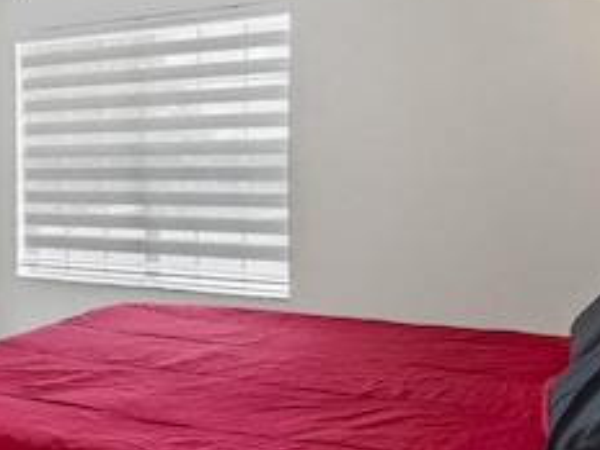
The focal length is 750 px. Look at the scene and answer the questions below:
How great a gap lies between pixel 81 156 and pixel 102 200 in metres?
0.31

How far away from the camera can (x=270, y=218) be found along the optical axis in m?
4.00

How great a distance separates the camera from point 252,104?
13.1 ft

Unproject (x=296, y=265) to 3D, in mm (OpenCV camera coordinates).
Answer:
(-34, 200, 3952)

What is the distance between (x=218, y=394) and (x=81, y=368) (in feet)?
1.56

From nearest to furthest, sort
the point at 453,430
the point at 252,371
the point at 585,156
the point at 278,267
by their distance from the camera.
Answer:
the point at 453,430 < the point at 252,371 < the point at 585,156 < the point at 278,267

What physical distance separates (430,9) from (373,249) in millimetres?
1194

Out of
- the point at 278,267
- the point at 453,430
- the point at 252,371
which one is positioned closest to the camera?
the point at 453,430

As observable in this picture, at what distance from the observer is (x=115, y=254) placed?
444cm

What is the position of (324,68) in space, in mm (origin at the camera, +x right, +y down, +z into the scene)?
(113, -806, 3817)

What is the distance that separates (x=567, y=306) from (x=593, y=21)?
4.10 feet

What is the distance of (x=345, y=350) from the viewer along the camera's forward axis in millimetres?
2450

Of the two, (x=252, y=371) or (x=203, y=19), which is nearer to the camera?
(x=252, y=371)

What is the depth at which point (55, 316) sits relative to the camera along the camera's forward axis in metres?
4.61

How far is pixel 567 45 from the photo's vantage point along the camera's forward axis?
3387 mm

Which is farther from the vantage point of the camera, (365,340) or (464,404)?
(365,340)

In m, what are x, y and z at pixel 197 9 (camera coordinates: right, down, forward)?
(-0.57, -1.20, 4.06)

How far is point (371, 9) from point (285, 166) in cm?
90

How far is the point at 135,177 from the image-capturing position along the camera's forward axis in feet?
14.2

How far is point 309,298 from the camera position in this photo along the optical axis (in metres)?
3.94

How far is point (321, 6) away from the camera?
3797mm

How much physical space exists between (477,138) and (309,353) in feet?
5.26

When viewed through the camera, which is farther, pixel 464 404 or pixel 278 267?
pixel 278 267
